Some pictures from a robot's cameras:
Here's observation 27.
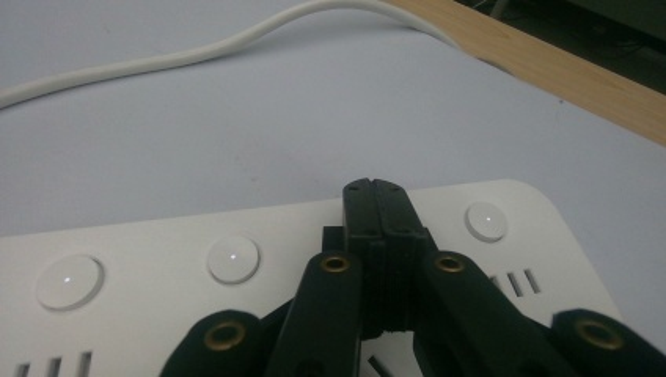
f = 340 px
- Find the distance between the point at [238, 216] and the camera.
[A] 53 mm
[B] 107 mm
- [B] 107 mm
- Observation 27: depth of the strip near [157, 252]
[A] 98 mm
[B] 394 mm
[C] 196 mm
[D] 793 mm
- [A] 98 mm
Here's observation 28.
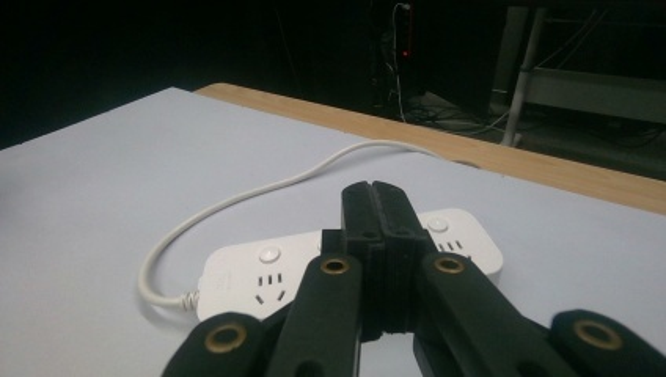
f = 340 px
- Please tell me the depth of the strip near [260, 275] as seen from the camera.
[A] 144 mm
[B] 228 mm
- [B] 228 mm
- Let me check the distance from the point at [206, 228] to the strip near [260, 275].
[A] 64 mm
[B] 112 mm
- [B] 112 mm
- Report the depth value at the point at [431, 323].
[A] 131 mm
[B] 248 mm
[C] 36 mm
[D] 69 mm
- [D] 69 mm
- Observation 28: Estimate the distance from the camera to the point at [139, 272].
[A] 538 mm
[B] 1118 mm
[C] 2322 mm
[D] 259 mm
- [D] 259 mm
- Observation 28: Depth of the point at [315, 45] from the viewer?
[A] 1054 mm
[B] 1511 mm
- [B] 1511 mm
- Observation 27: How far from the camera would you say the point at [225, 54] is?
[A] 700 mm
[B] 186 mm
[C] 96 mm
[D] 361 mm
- [B] 186 mm
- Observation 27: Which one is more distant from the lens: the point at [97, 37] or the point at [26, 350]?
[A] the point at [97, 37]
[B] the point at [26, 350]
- [A] the point at [97, 37]
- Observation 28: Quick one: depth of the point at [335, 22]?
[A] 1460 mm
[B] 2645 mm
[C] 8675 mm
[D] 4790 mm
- [A] 1460 mm
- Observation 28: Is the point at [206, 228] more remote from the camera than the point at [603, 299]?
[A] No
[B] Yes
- [B] Yes
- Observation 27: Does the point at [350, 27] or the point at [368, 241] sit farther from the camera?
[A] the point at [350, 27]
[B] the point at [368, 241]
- [A] the point at [350, 27]
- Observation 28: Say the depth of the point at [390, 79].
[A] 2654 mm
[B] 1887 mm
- [B] 1887 mm
